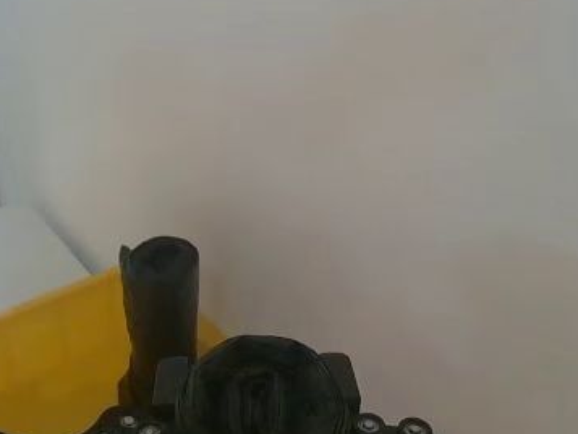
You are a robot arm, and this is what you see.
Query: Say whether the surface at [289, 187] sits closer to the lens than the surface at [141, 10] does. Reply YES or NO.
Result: YES
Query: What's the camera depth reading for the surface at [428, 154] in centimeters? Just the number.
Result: 27.8
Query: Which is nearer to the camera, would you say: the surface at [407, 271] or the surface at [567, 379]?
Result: surface at [567, 379]
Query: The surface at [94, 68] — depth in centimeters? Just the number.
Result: 51.0
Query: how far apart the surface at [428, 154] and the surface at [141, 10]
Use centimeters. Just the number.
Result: 24.7
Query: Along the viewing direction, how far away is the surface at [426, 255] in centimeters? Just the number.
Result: 29.4
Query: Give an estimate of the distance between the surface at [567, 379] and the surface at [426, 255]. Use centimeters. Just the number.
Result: 7.7
